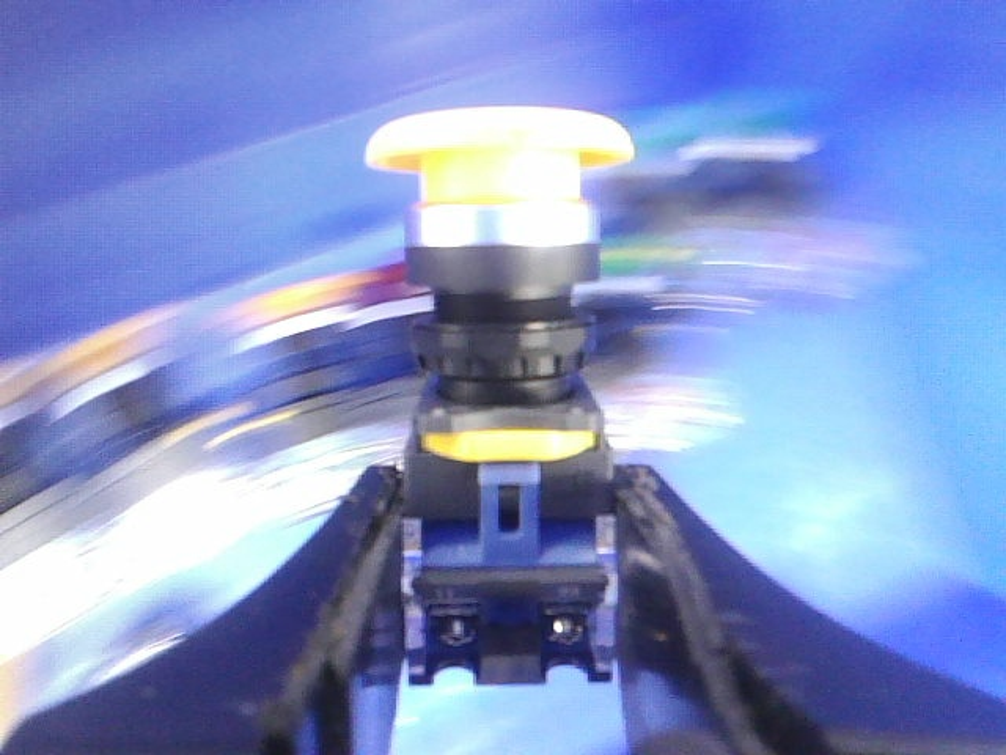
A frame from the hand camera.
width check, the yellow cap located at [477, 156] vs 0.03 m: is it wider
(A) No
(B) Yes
(A) No
